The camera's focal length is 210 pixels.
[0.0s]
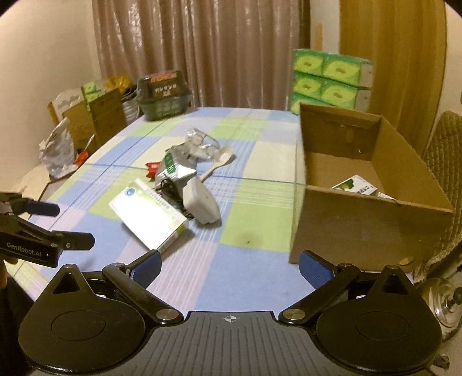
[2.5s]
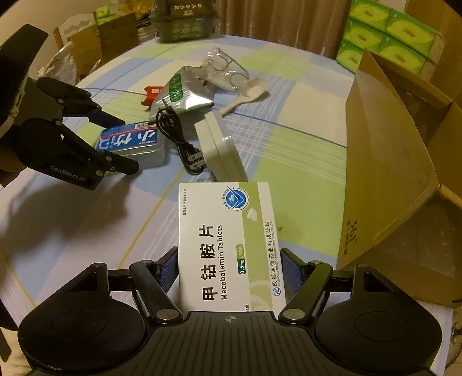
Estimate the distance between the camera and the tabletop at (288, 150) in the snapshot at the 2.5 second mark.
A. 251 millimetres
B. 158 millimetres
A
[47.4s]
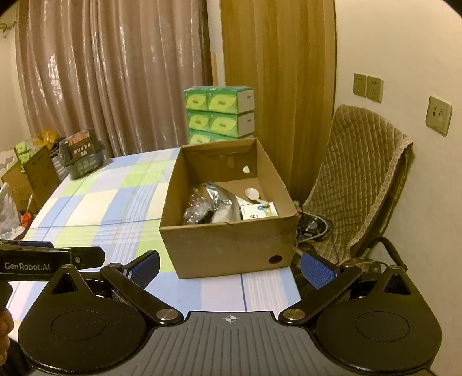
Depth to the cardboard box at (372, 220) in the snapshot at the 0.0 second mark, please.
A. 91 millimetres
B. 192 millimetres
B
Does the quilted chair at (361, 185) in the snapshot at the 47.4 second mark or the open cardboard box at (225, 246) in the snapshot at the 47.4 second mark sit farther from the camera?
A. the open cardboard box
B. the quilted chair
B
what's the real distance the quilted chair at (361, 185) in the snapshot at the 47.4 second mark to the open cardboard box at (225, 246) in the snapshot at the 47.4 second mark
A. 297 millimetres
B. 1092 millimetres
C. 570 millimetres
C
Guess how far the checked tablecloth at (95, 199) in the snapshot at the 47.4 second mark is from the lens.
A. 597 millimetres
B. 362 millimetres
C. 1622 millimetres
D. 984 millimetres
A
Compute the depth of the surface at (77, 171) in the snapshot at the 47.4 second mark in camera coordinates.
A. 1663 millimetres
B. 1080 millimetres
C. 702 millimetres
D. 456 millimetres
C
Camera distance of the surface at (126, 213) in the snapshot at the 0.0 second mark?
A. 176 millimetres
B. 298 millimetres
B
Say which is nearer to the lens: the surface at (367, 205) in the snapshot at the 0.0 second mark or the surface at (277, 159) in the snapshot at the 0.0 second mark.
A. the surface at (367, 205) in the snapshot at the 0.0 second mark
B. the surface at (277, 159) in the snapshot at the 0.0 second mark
A
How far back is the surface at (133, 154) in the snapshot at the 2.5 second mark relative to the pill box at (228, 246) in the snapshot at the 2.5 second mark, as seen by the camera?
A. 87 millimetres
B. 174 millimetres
A
